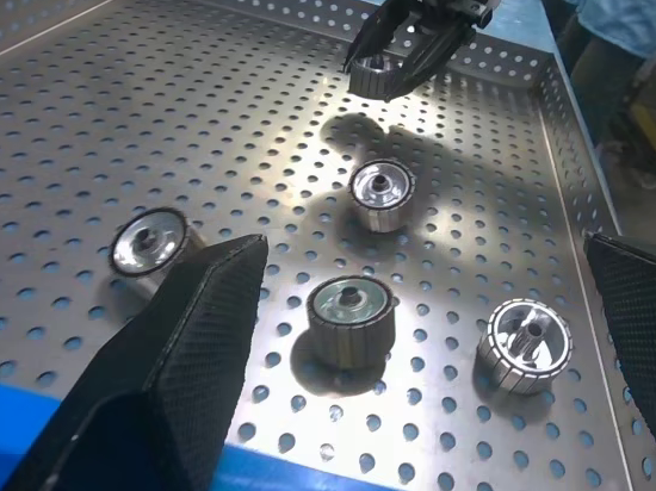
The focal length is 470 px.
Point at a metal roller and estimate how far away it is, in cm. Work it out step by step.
Location: (526, 343)
Opposite edges: (507, 390), (544, 305)
Apparent size = sqrt((544 - 507)^2 + (390 - 305)^2) = 93 px
Real size ≈ 3.9 cm
Depth = focal length * real size / apparent size = 470 * 3.9 / 93 = 19.7 cm
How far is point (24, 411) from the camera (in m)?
0.106
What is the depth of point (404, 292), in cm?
23.2
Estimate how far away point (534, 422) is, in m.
0.194
